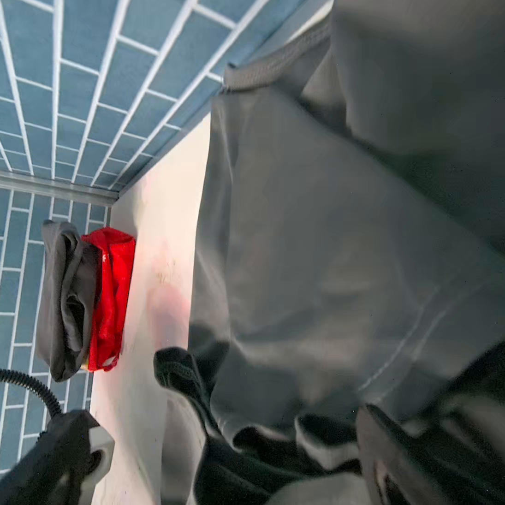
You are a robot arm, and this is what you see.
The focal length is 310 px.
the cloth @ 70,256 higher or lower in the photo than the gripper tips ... Higher.
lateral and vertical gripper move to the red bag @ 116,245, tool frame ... 14.8 centimeters left, then 12.7 centimeters down.
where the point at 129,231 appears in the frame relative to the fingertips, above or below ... Above.
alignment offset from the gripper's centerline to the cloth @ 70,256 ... 20.6 centimeters left, then 12.9 centimeters down.
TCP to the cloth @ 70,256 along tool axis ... 33.2 centimeters.
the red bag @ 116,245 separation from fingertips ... 41.0 centimeters.
